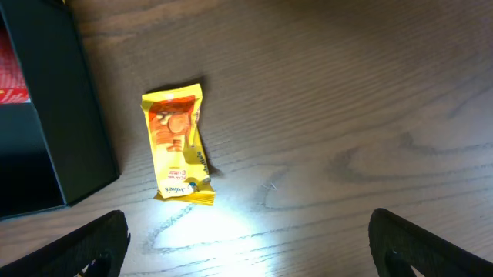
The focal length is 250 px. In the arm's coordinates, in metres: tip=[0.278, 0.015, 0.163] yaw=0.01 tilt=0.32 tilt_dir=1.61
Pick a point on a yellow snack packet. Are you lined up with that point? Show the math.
Yellow snack packet: pixel (170, 106)
Spot straight below the gripper: (246, 151)
Offset right in the picture ≈ -0.074 m
Offset up in the picture ≈ 0.048 m
Picture right, in the arm's axes = (cos(yaw), sin(yaw)) = (cos(0.01), sin(0.01)) = (1.000, 0.010)
Picture up, in the arm's axes = (-sin(yaw), cos(yaw)) = (-0.010, 1.000)
Move = offset right × picture right + offset up × picture up = -0.074 × (1.000, 0.010) + 0.048 × (-0.010, 1.000) = (-0.074, 0.047) m
Target = tip + move = (0.278, 0.015) + (-0.074, 0.047) = (0.204, 0.062) m
Length of the move = √((-0.074)² + 0.047²) = 0.088 m
Lined up (within 0.02 m)? 0.088 ≥ 0.02, so no
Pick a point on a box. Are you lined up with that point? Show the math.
Box: pixel (57, 158)
Spot straight below the gripper: (246, 151)
Offset right in the picture ≈ -0.148 m
Offset up in the picture ≈ 0.005 m (measured in the arm's xy plane; from this camera angle, the point appears below the landing spot)
Picture right, in the arm's axes = (cos(yaw), sin(yaw)) = (cos(0.01), sin(0.01)) = (1.000, 0.010)
Picture up, in the arm's axes = (-sin(yaw), cos(yaw)) = (-0.010, 1.000)
Move = offset right × picture right + offset up × picture up = -0.148 × (1.000, 0.010) + 0.005 × (-0.010, 1.000) = (-0.148, 0.004) m
Target = tip + move = (0.278, 0.015) + (-0.148, 0.004) = (0.130, 0.019) m
Length of the move = √((-0.148)² + 0.004²) = 0.148 m
Lined up (within 0.02 m)? 0.148 ≥ 0.02, so no
